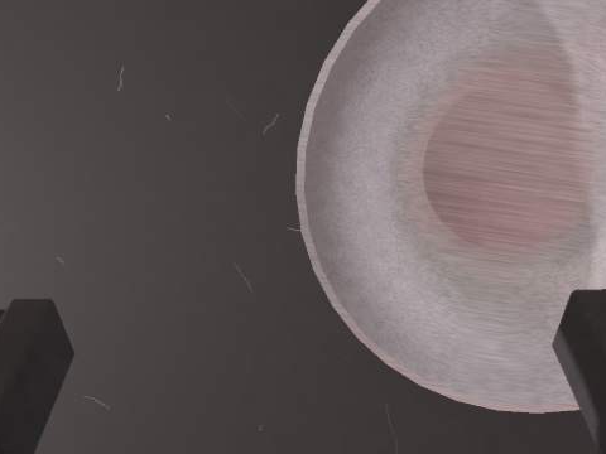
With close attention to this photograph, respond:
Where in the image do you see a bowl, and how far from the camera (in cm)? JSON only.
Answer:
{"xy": [513, 182], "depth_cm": 24.6}

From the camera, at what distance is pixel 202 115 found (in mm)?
256

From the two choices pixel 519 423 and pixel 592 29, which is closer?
pixel 592 29

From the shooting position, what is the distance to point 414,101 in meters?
0.239

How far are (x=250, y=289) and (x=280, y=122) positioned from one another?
0.080 m

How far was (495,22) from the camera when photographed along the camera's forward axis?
22.2 cm

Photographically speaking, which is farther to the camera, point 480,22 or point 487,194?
point 487,194

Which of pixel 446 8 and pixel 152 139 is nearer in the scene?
pixel 446 8

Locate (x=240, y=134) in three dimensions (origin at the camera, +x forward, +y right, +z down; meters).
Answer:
(0.256, -0.028, -0.042)

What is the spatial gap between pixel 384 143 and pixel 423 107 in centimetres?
2.3

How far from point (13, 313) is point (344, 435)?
214 mm

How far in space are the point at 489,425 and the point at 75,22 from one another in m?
0.269

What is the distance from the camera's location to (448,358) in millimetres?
227

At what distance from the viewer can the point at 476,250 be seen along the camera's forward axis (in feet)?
0.830

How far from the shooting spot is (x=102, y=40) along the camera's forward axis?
9.98 inches

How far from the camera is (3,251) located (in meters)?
0.278

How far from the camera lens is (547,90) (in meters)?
0.237

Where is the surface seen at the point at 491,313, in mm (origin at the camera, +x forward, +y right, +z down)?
(244, 82, 38)
